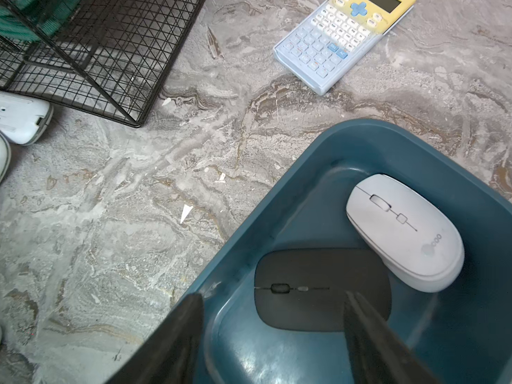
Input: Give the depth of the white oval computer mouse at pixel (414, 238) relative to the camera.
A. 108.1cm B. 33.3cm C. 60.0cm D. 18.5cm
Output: D
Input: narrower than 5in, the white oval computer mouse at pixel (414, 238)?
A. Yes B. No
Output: A
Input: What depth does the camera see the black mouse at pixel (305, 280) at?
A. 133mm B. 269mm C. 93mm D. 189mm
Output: D
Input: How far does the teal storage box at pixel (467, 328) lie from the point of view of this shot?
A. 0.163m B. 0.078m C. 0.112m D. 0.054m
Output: A
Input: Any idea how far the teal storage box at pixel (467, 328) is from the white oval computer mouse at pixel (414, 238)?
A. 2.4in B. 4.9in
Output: A
